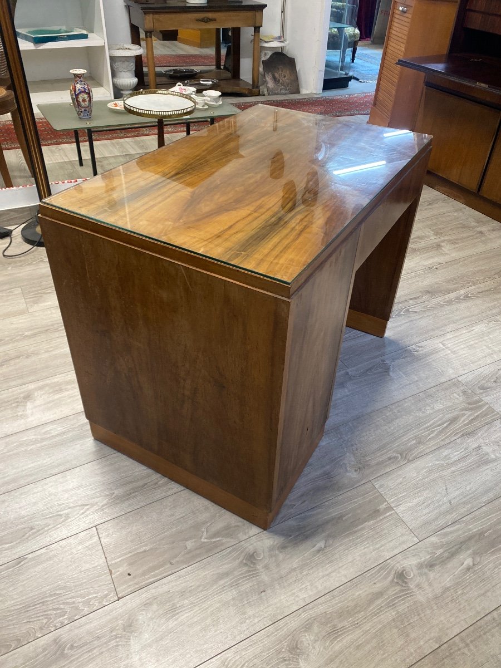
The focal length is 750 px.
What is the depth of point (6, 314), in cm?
298.2
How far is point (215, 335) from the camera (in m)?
1.997
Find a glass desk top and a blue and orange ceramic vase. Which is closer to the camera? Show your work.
Glass desk top: at (250, 187), depth ≈ 214.5 cm
Blue and orange ceramic vase: at (80, 94), depth ≈ 345.8 cm
Depths: 214.5 < 345.8
Answer: glass desk top
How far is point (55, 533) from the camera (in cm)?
226.8
